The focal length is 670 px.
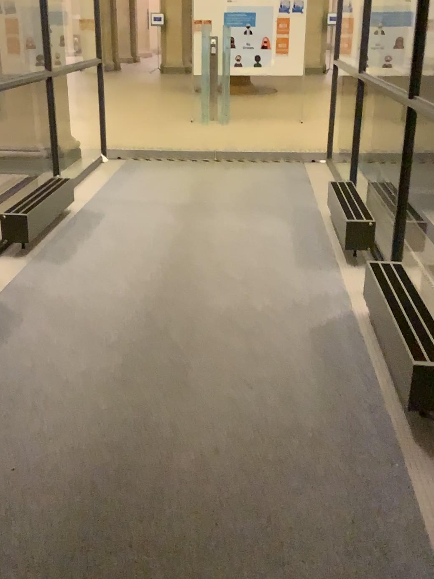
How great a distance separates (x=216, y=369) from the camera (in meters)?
3.22

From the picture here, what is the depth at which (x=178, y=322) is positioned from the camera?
370 cm

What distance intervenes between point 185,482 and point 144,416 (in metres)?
0.46

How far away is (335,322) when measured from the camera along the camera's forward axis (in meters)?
3.72

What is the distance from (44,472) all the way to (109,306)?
1506 millimetres

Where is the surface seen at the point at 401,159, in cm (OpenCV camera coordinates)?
(106, -75, 382)

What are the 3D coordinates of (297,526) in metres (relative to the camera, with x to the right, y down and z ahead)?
(0.26, 0.77, 2.25)

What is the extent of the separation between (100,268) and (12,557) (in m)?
2.50

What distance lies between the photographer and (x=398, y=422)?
2.82 m

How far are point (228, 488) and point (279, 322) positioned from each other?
1.43 meters

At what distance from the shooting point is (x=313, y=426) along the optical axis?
2.79 meters

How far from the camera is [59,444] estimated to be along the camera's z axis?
2.64 meters

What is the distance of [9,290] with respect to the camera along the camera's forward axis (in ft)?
13.2

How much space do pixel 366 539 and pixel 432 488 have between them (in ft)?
1.27

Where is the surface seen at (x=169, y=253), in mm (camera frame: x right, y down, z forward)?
(-336, -255, 4683)

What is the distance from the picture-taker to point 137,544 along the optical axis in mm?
2166

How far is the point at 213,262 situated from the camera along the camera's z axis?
179 inches

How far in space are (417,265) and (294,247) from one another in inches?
47.8
